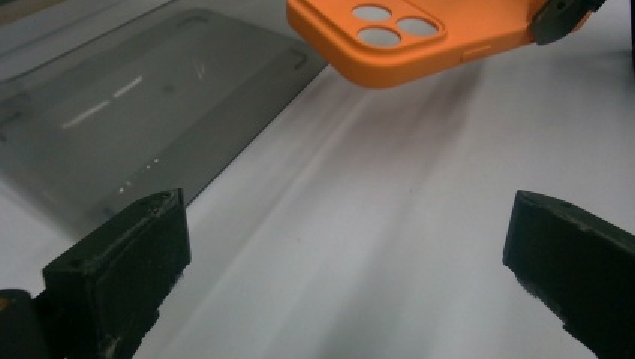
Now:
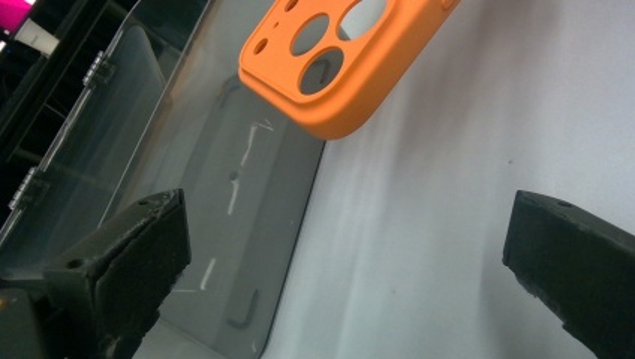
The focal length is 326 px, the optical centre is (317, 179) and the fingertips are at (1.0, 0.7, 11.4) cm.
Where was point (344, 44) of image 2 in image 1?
[402, 33]
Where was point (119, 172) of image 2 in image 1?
out of view
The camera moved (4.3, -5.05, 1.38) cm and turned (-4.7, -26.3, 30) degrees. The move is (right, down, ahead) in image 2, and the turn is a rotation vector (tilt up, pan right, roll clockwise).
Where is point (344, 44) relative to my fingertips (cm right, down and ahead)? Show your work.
Same point in image 1: (402, 33)
Lens distortion: small
With the camera's turn undone = (402, 33) rotated by (4.7, 26.3, -30) degrees = (471, -107)
Shift in y = -107 − 44 = -151 px
Pixels from centre = -107 − 179 = -286 px
Depth = (focal length × move down − pixels from centre × move ahead) / shift = (326 × (-5.05) − (-286) × 1.38) / (-151) = (-1646.3 − (-394.68)) / (-151) = -1251.62 / (-151) = 8.3 cm
Right of the camera = (x − centre x) × depth / focal length = (344 − 317) × 8.3 / 326 = 0.7 cm
Down from the camera = (y − centre y) × depth / focal length = (44 − 179) × 8.3 / 326 = -3.4 cm
From the fingertips = (right, down, depth) − fingertips = (0.7, -3.4, 8.3) − (1.0, 0.7, 11.4) = (-0.3, -4.1, -3.1) cm
Would closing now pinch that exact spot? no
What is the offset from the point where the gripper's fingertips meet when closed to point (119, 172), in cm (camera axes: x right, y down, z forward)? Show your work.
Same point in image 1: out of view, so can't triangulate
Estimated depth ≈ 27.3 cm
Right of the camera ≈ -16.8 cm
Down from the camera ≈ -0.6 cm
From the fingertips = (right, down, depth) − fingertips = (-16.8, -0.6, 27.3) − (1.0, 0.7, 11.4) = (-17.8, -1.3, 15.9) cm
Would closing now pinch that exact spot? no
